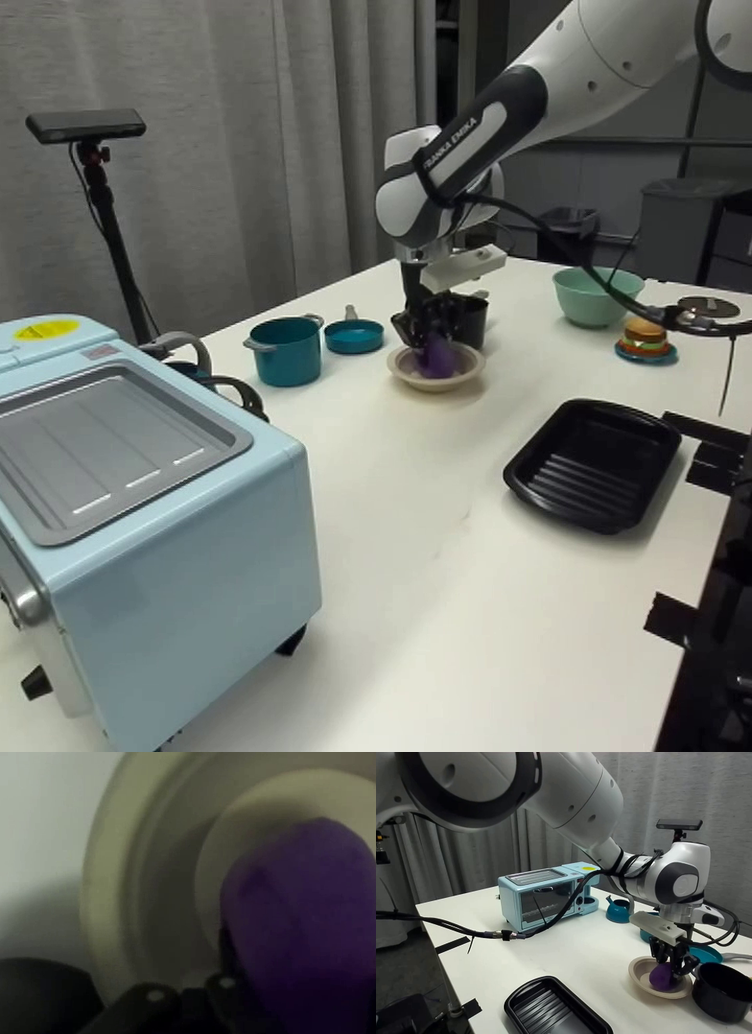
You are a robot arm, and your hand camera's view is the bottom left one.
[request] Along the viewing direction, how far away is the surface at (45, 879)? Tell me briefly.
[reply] Close to 7.8 inches.
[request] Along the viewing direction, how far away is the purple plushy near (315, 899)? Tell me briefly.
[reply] Close to 5.2 inches.
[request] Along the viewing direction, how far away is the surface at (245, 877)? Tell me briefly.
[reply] Close to 5.9 inches.
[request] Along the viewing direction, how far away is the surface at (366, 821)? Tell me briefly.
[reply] Close to 6.9 inches.
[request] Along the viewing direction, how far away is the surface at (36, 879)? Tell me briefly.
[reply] Close to 7.8 inches.
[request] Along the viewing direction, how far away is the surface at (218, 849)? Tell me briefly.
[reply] Close to 7.2 inches.
